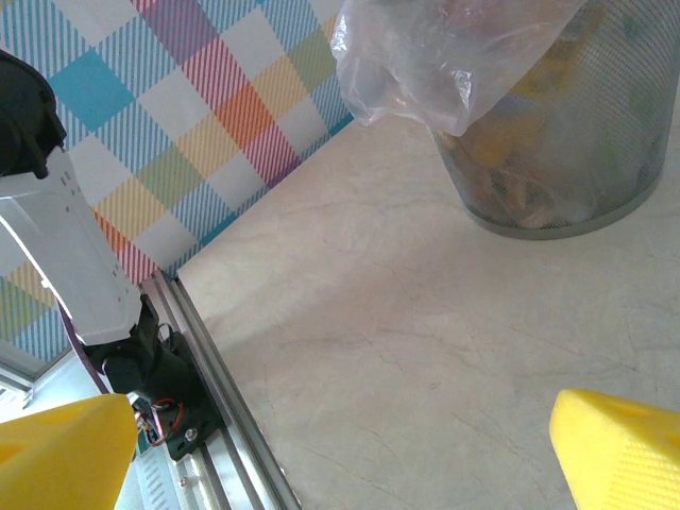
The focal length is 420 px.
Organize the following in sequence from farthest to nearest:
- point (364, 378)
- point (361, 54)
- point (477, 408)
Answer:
point (364, 378) → point (477, 408) → point (361, 54)

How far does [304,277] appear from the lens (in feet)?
1.90

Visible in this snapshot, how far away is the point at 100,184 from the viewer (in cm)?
68.2

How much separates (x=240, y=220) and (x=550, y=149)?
546 mm

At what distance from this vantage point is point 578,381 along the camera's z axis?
336 millimetres

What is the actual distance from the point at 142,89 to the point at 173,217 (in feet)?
0.73

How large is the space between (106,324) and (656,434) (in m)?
0.46

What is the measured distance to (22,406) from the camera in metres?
0.70

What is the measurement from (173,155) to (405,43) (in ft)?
1.79

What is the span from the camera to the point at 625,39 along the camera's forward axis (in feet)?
0.94

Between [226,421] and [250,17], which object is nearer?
[226,421]

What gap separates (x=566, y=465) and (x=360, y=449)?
0.32 metres

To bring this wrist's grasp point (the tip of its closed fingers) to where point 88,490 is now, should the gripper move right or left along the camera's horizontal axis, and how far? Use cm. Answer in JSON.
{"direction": "left", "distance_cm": 4.8}

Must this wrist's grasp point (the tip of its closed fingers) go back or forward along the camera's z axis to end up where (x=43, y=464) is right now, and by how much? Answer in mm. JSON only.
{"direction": "back", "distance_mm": 27}

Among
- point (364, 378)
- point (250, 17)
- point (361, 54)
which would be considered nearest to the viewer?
point (361, 54)

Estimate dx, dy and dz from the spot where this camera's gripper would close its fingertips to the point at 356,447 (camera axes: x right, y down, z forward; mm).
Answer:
(18, 143, 293)

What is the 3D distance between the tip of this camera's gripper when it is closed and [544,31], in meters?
0.28

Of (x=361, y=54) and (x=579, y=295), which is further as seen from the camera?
(x=579, y=295)

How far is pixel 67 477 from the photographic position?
0.07 m

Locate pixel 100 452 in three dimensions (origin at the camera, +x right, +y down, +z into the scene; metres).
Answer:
(-0.046, 0.038, 0.081)

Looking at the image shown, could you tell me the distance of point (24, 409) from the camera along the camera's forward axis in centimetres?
69.1

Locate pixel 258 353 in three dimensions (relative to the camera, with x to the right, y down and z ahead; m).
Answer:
(-0.096, 0.122, 0.525)

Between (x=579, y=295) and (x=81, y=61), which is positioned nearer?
(x=579, y=295)

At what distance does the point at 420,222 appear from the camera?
54.3cm

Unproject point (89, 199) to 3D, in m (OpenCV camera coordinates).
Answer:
(-0.405, -0.095, 0.684)

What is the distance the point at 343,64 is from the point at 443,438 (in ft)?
1.11

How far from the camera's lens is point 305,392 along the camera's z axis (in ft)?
1.49
